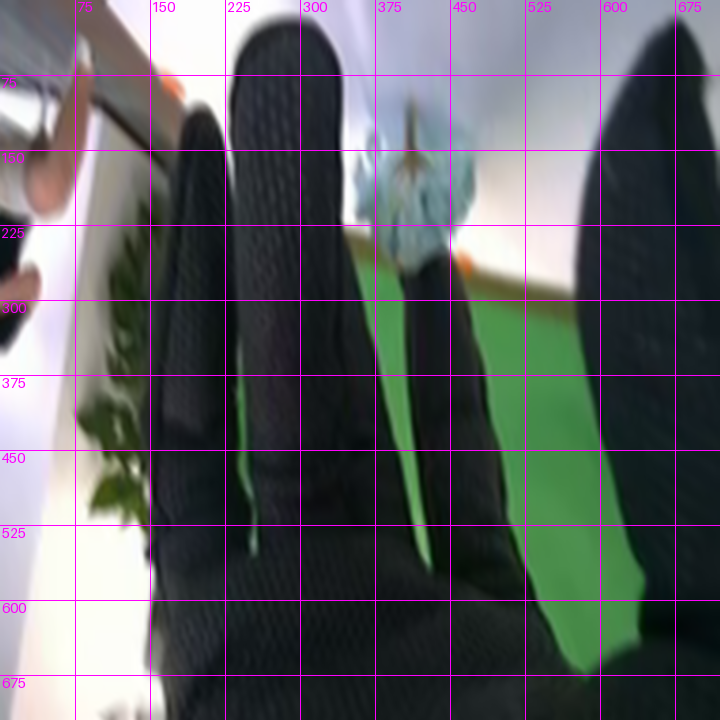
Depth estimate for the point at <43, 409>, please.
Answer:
8.1 ft
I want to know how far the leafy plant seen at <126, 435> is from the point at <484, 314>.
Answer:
8.2 ft
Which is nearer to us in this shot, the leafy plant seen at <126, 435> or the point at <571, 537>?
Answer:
the point at <571, 537>
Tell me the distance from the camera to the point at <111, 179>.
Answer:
8.5 ft
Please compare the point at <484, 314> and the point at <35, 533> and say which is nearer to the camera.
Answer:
the point at <484, 314>
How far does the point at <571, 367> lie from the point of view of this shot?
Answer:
3.5 ft
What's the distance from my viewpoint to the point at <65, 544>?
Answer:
8.6 ft
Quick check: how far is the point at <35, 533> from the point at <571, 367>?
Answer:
9.4 ft
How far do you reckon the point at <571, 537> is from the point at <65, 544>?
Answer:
9.4 ft
